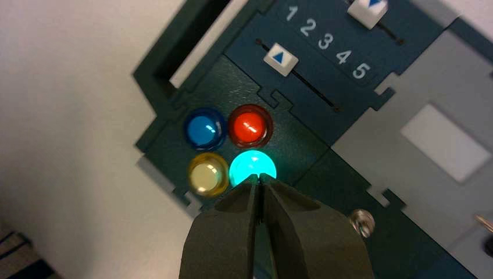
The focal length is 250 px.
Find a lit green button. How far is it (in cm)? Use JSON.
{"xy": [251, 165], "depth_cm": 17.1}
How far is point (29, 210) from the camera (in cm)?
32.6
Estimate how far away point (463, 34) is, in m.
0.146
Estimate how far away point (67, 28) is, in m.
0.293
